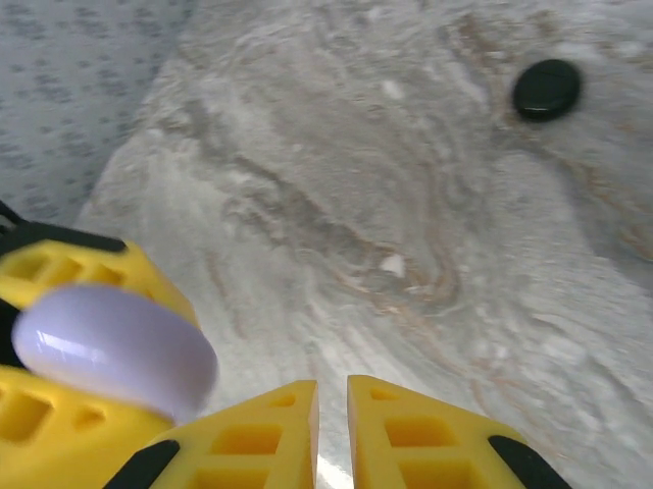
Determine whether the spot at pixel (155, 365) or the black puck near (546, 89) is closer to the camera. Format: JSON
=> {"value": "spot at pixel (155, 365)"}
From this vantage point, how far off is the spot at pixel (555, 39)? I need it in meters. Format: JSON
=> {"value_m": 0.321}
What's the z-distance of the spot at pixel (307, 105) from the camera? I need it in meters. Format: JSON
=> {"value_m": 0.443}
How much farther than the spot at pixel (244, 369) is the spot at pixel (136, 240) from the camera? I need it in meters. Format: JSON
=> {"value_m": 0.152}
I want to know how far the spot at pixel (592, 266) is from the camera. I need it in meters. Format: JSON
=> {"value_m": 0.260}
